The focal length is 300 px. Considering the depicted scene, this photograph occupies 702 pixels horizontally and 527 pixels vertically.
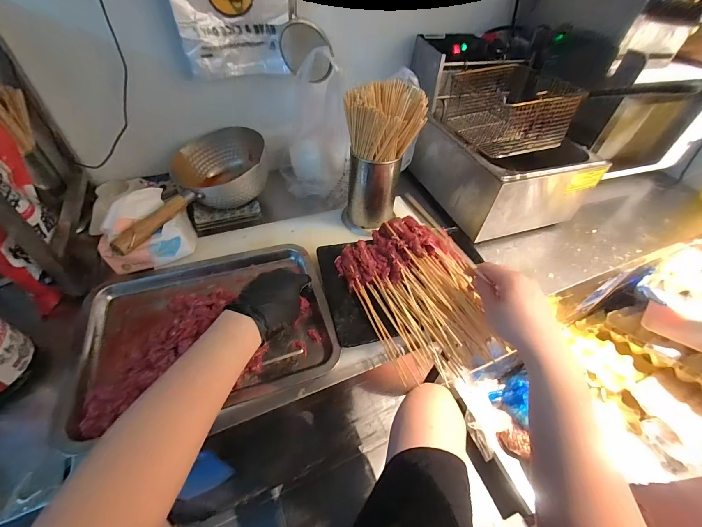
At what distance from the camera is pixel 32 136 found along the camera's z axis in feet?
1.710

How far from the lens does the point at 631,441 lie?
713 mm

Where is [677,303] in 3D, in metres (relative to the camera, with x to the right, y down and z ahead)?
(0.753, 0.093, 0.699)

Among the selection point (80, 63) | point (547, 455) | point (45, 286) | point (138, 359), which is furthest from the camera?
point (80, 63)

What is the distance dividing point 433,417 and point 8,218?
0.764 metres

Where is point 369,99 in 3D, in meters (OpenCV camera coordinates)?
(0.029, -0.254, 0.470)

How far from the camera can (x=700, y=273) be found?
2.495 ft

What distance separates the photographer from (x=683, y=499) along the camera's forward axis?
69.1cm

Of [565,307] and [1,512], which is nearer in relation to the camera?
[1,512]

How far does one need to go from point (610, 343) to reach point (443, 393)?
535 millimetres

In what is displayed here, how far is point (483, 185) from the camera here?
58.7 cm

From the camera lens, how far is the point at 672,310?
70.9 cm

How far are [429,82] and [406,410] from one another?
0.713m

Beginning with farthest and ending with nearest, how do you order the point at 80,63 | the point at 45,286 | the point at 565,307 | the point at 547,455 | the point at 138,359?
the point at 565,307 > the point at 80,63 > the point at 45,286 > the point at 138,359 > the point at 547,455

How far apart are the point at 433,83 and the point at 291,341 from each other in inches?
23.88

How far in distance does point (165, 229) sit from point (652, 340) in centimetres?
111.8

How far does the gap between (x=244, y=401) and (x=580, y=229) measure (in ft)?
2.621

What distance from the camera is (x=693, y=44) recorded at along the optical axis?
640 millimetres

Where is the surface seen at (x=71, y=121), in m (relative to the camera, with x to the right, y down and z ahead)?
(-0.529, -0.268, 0.571)

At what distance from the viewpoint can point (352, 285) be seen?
19.98 inches

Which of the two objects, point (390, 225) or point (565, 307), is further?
point (565, 307)

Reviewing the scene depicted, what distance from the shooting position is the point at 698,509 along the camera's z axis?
667 mm
